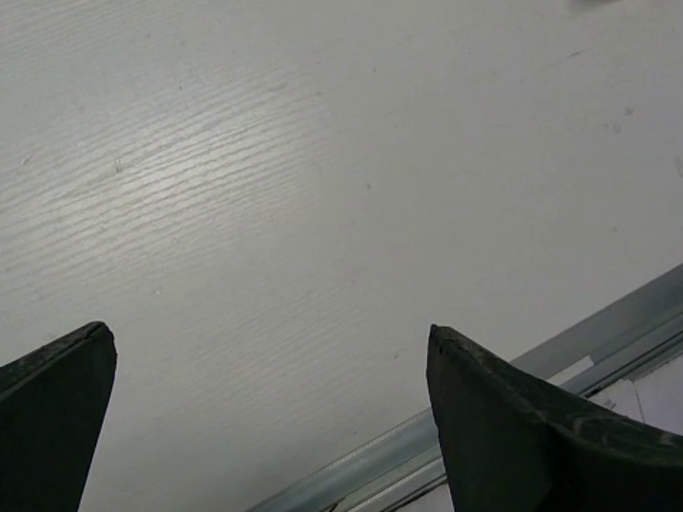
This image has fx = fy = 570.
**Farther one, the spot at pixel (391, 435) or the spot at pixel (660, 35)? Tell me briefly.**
It's the spot at pixel (660, 35).

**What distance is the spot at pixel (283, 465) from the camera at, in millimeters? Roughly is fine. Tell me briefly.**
It's about 311 millimeters away.

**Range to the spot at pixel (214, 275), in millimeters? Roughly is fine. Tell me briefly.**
Roughly 312 millimeters from the viewpoint.

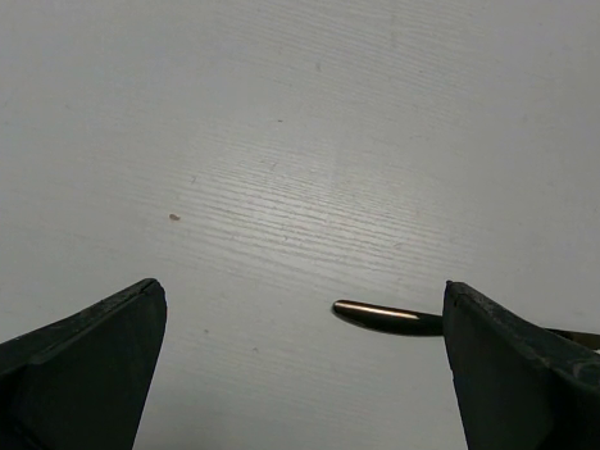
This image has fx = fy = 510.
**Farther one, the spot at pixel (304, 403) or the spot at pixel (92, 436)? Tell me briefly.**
It's the spot at pixel (304, 403).

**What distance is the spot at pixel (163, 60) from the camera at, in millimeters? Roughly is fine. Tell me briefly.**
It's about 365 millimeters away.

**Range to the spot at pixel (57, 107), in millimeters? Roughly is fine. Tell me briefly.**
Roughly 350 millimeters from the viewpoint.

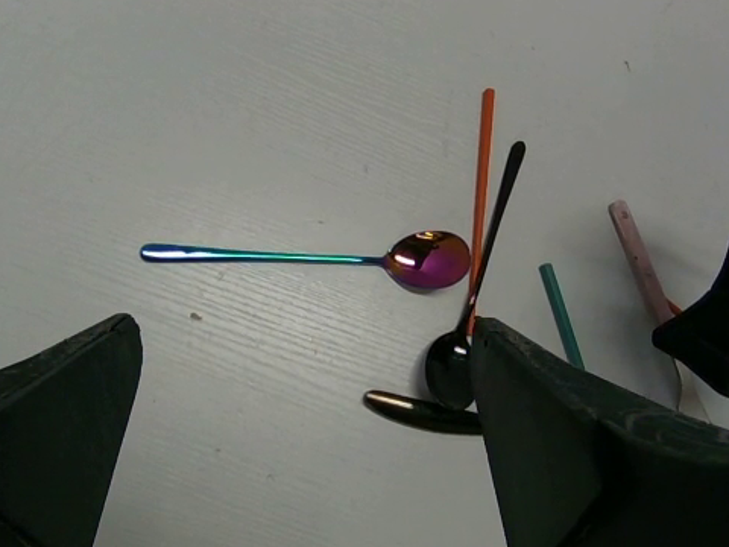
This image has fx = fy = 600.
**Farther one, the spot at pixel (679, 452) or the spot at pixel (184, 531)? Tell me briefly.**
It's the spot at pixel (184, 531).

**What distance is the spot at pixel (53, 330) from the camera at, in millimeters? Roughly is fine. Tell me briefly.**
It's about 331 millimeters away.

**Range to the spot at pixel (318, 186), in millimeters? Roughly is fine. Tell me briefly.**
Roughly 400 millimeters from the viewpoint.

